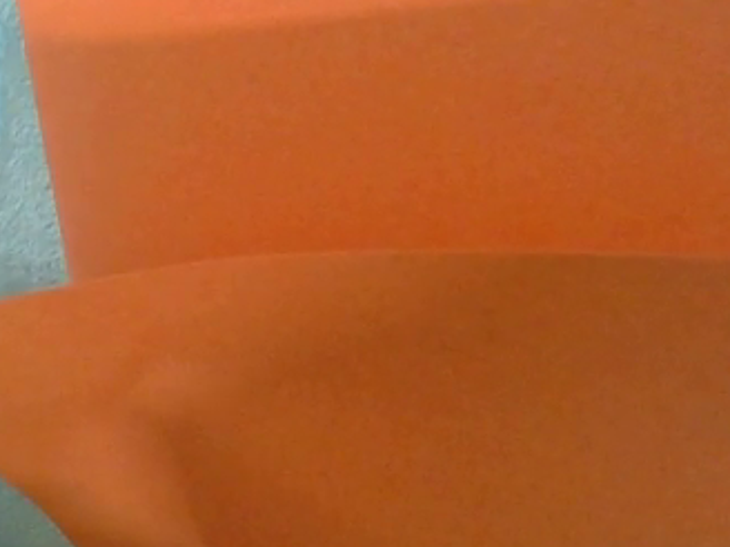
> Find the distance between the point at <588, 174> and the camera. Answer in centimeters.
The point at <588, 174> sits about 7 centimeters away.
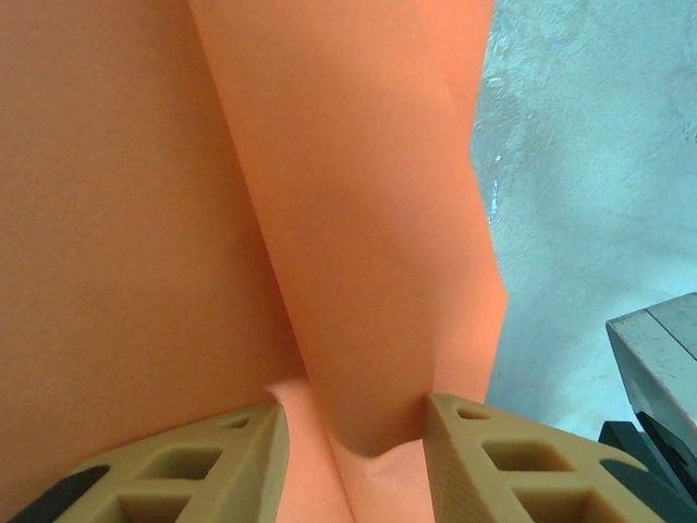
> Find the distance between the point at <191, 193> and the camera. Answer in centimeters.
The point at <191, 193> sits about 7 centimeters away.
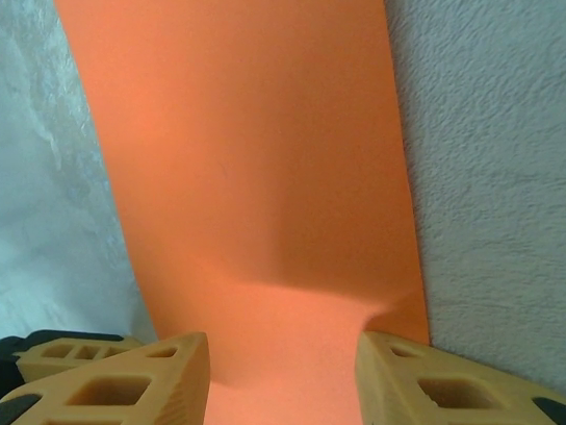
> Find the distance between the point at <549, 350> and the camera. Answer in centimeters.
The point at <549, 350> sits about 7 centimeters away.
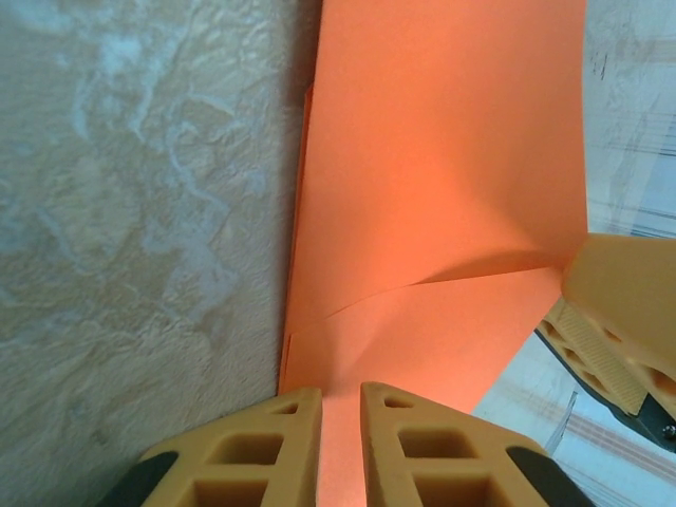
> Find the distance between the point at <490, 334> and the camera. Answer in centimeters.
The point at <490, 334> sits about 13 centimeters away.
